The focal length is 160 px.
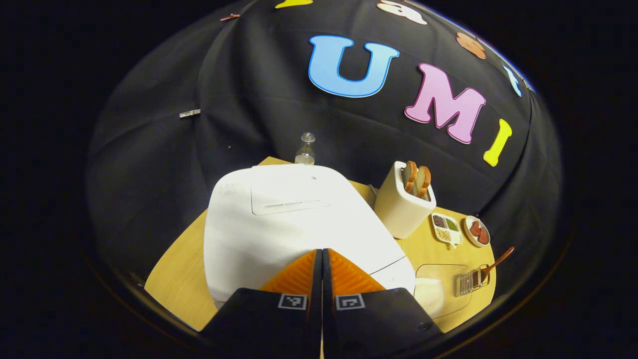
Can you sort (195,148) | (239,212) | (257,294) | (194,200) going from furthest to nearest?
1. (194,200)
2. (195,148)
3. (239,212)
4. (257,294)

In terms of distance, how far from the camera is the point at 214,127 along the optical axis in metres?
0.57

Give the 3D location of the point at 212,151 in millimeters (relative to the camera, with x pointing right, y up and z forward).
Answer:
(-518, 171, 629)

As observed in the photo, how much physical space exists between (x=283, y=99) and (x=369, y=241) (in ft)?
1.85

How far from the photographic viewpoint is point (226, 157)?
0.67m

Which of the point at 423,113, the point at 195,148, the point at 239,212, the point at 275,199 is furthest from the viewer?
the point at 195,148

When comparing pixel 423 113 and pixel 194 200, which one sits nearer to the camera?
pixel 423 113

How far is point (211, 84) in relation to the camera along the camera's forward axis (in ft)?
1.43

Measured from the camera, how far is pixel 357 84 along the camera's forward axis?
0.44 metres

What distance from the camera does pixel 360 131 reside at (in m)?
0.53

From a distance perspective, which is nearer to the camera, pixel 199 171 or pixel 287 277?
pixel 287 277

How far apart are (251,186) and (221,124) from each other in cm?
55.1

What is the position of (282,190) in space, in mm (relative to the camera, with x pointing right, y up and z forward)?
(-57, -13, 237)

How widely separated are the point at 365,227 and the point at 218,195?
0.22m

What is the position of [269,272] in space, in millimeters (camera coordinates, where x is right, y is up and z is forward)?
(-49, -100, 127)

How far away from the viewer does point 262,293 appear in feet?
0.21

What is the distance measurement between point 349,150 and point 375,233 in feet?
1.46

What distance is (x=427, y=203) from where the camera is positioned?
315 millimetres

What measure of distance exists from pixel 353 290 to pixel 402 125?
58.7 centimetres

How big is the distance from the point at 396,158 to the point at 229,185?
1.831 ft

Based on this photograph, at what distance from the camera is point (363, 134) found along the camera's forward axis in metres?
0.54

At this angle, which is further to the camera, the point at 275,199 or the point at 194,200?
the point at 194,200

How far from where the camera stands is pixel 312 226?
0.19 meters
